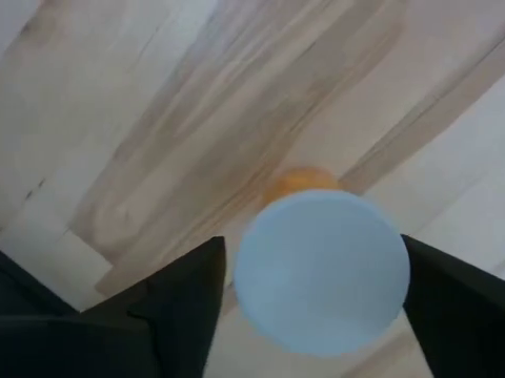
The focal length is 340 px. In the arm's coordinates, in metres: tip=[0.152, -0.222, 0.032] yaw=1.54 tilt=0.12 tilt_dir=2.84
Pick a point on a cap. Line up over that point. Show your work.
Cap: at (321, 274)
Spot straight below the gripper: (308, 251)
Gap right in the image ≈ 0.001 m
Gap up in the image ≈ 0.003 m
Image right, in the arm's axes = (cos(yaw), sin(yaw)) = (cos(1.54), sin(1.54)) = (0.031, 1.000)
Image up, in the arm's axes = (-sin(yaw), cos(yaw)) = (-1.000, 0.031)
Move = gap right * image right + gap up * image up = 0.001 * (0.031, 1.000) + 0.003 * (-1.000, 0.031) = (-0.003, 0.001) m
Goal = tip + move = (0.152, -0.222) + (-0.003, 0.001) = (0.149, -0.221) m
Length of the move = sqrt((-0.003)^2 + 0.001^2) = 0.003 m
Already lined up (within 0.02 m)? 0.003 < 0.02, so yes
